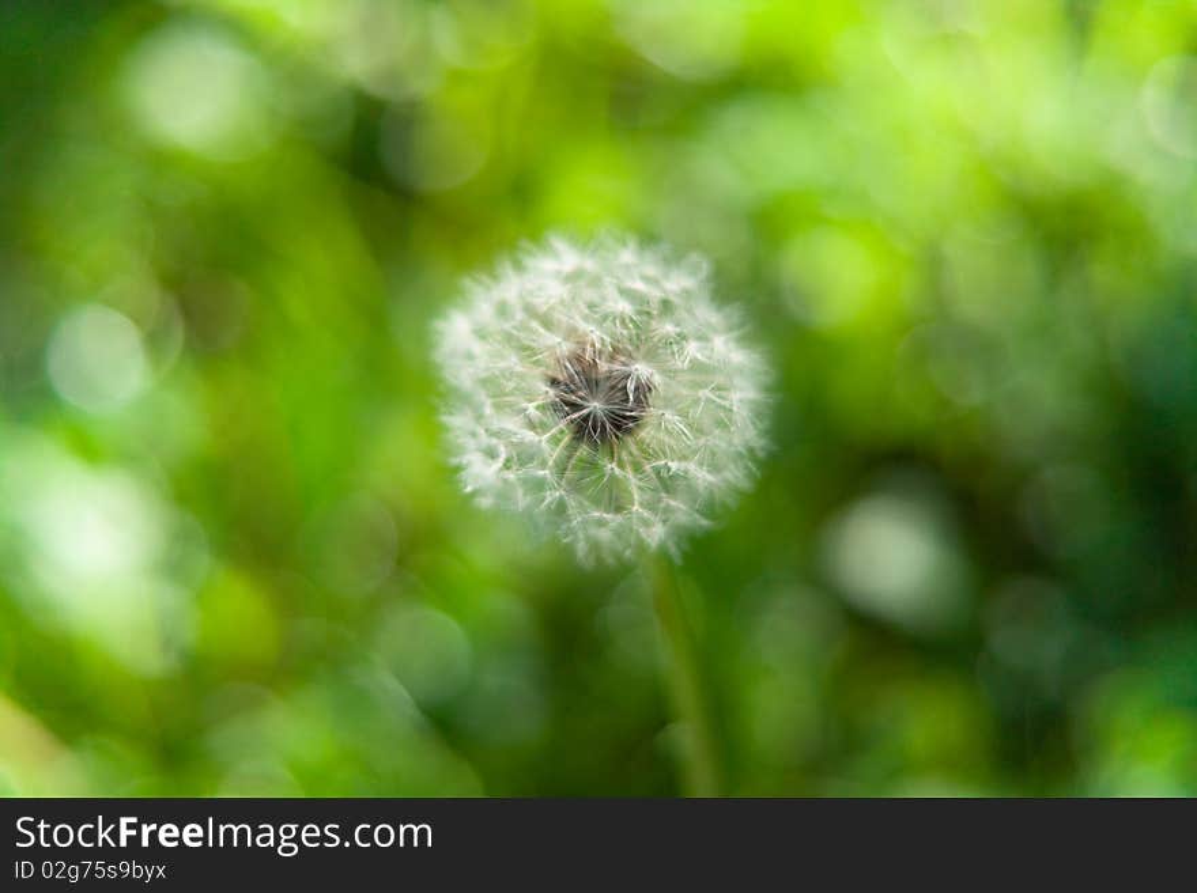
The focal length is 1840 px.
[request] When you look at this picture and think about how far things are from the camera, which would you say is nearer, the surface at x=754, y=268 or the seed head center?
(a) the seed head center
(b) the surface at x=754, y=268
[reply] a
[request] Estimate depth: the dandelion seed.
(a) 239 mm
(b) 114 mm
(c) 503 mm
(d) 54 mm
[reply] a
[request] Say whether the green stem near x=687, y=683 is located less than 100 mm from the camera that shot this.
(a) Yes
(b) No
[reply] b
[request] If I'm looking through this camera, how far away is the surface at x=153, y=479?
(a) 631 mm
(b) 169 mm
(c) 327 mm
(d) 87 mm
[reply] c
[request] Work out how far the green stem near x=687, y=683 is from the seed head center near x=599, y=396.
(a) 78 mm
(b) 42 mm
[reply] b
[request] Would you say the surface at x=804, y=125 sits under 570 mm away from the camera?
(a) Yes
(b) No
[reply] a
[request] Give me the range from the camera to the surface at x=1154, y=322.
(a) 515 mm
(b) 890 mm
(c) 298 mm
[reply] c
